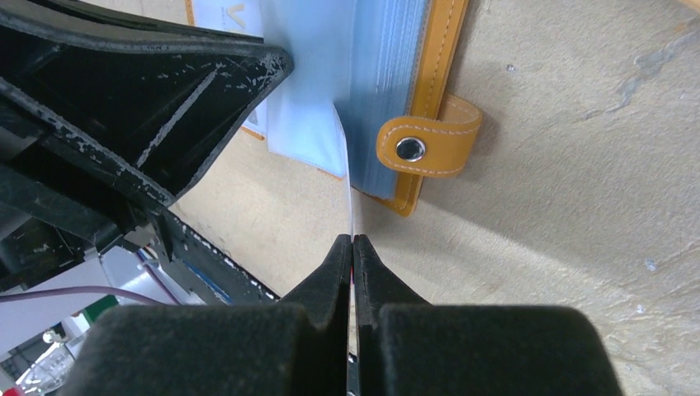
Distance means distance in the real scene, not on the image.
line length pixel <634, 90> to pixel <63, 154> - 0.171 m
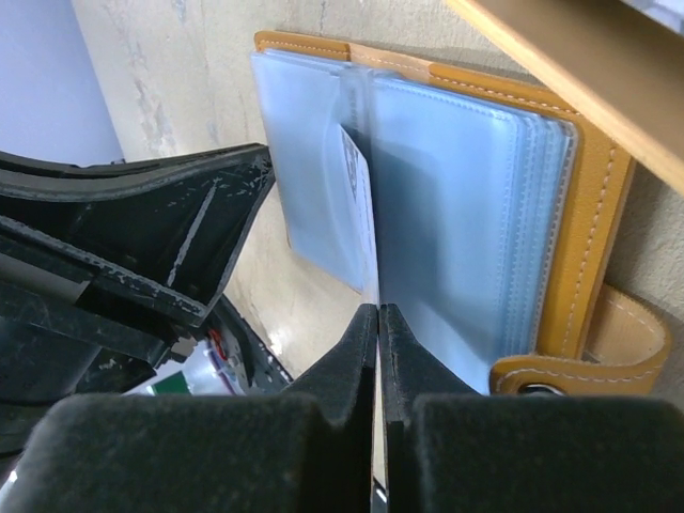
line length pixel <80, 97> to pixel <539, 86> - 0.636 m
